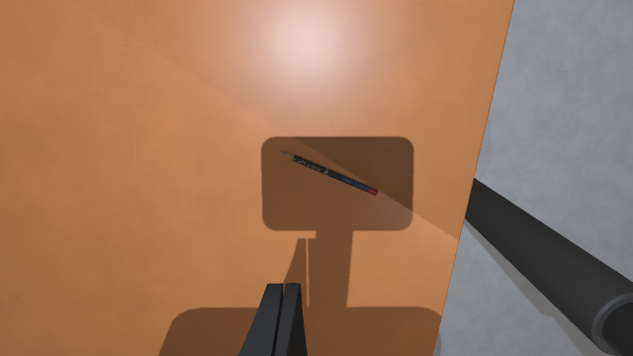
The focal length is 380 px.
Prompt: Could you estimate how much farther the point at 570,176 is from the camera than the pencil @ 331,173?
a) 27.5 cm
b) 73.7 cm
c) 120.9 cm
d) 45.0 cm
Response: b) 73.7 cm

Prompt: From where the camera is, is the point at 569,184 the more distant one compared to the point at 91,248?
a) No
b) Yes
Response: b) Yes

Prompt: how far apart the point at 570,176 and the pencil @ 331,173
a) 346.0 cm
b) 105.2 cm
c) 190.8 cm
d) 58.0 cm
Response: b) 105.2 cm

Prompt: the point at 144,47 further than 80 cm from cam
a) No
b) Yes
Response: a) No

